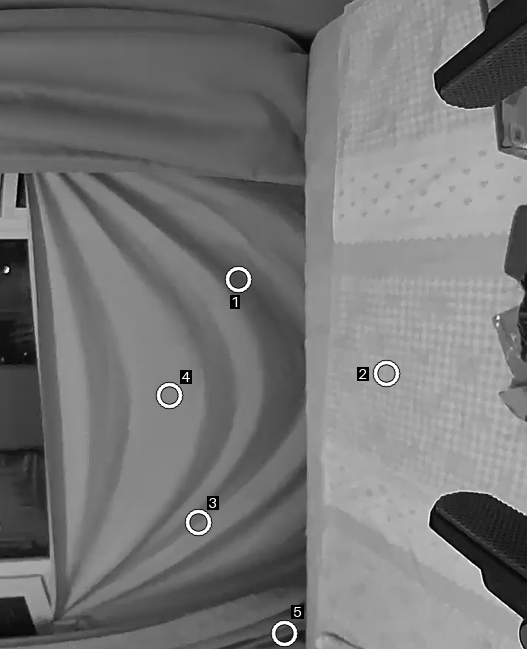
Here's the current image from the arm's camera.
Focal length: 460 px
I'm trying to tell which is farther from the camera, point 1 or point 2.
point 1
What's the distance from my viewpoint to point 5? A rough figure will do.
around 109 cm
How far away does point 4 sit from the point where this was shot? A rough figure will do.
around 112 cm
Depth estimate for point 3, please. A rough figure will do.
around 118 cm
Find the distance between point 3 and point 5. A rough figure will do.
around 41 cm
